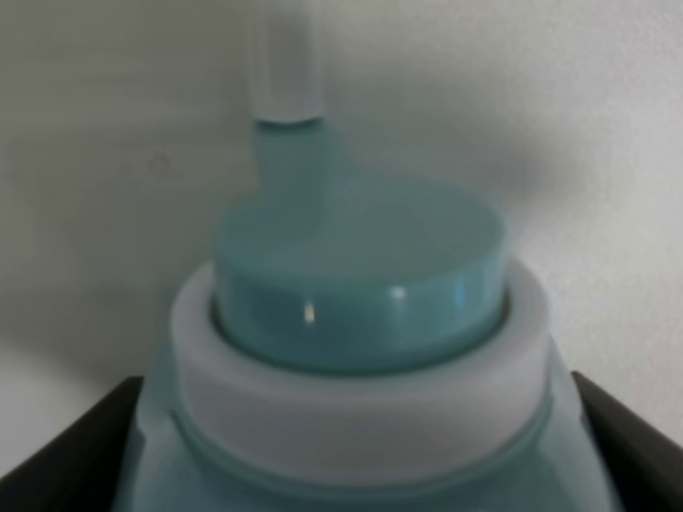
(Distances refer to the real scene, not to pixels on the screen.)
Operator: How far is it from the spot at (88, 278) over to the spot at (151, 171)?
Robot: roughly 2.5 cm
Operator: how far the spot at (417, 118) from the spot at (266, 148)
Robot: It's about 2.7 cm.
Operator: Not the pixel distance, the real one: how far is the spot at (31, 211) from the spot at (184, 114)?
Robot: It comes to 3.3 cm.
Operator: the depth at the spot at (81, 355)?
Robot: Around 13.0 cm.
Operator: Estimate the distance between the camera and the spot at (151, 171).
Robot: The spot at (151, 171) sits about 11.5 cm away.
